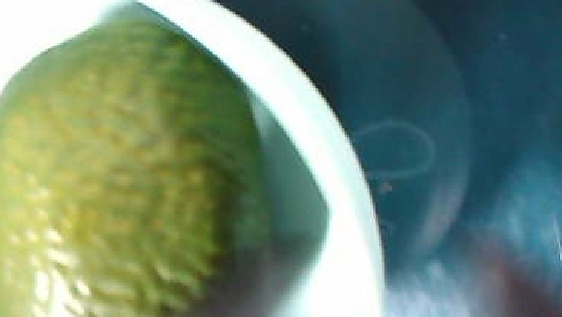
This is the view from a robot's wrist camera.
How much do the fingers need to go left or right to get in line with the dark green avocado? Left by 4.3 cm.
How should the TCP move vertically in its camera image, up or down, to point straight at the dark green avocado? Up.
